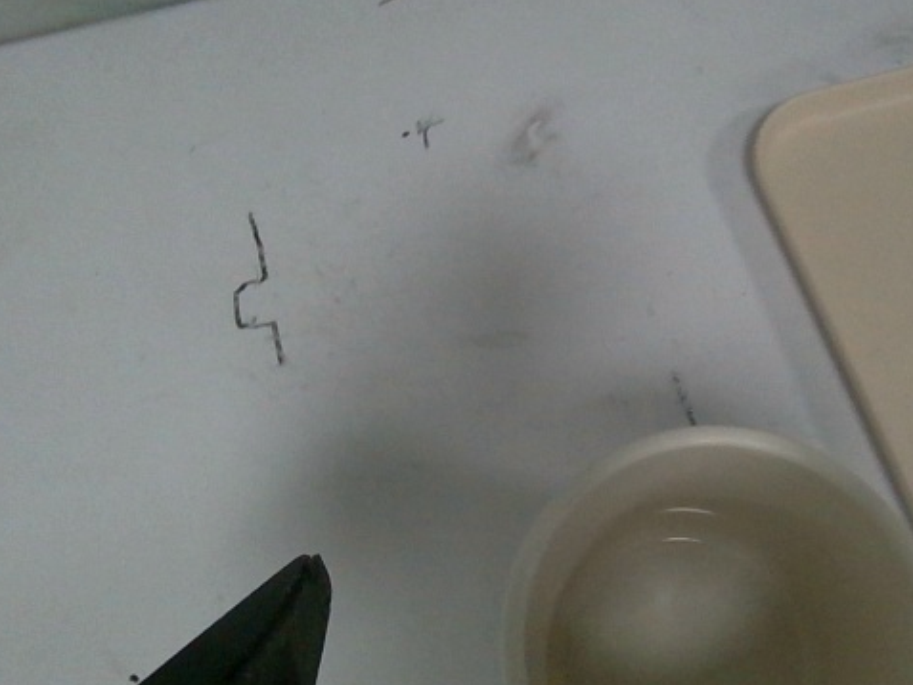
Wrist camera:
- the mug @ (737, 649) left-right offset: Right 48 millimetres
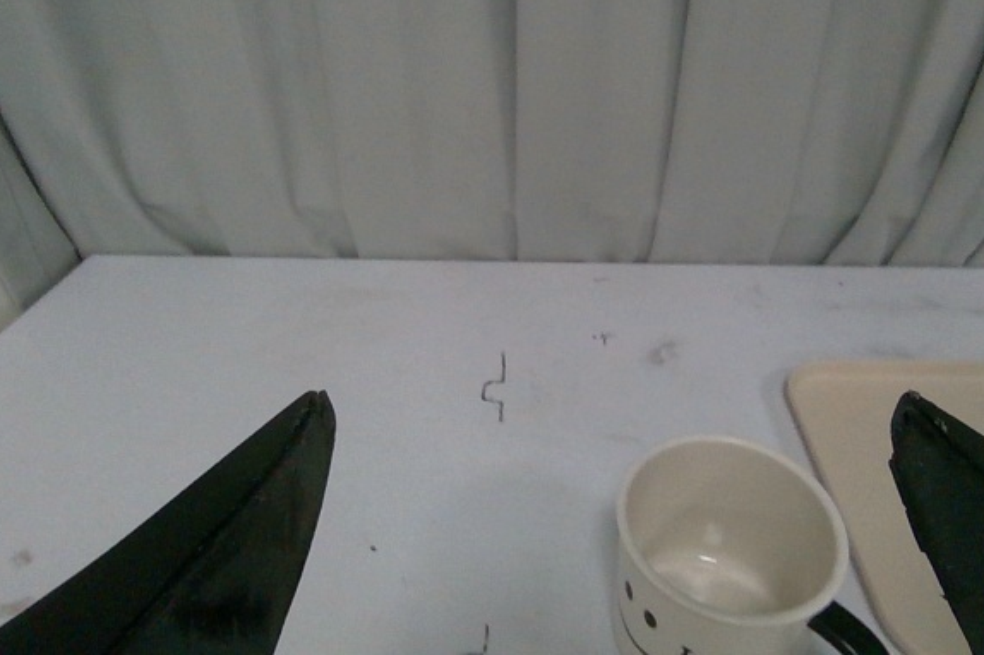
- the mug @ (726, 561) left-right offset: Right 92 millimetres
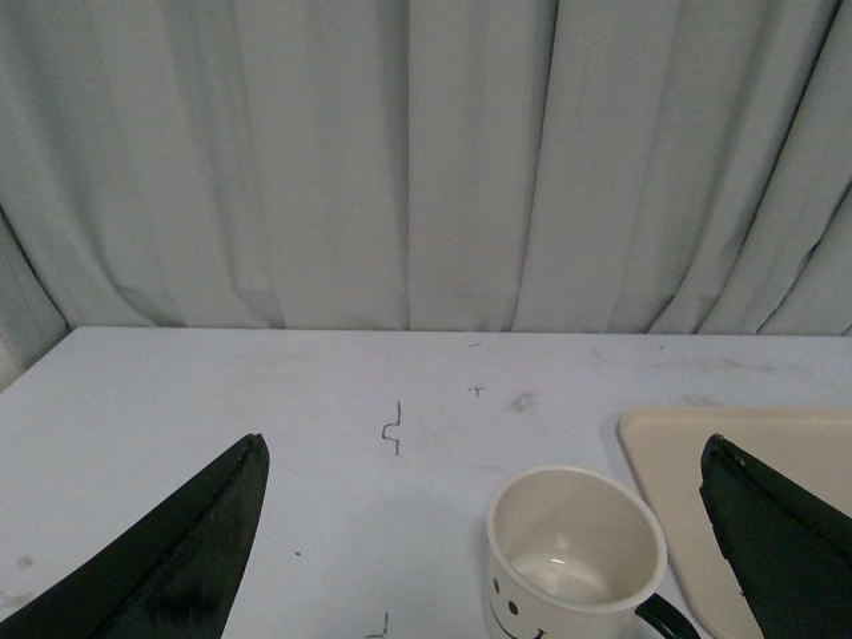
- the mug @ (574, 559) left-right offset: Right 93 millimetres
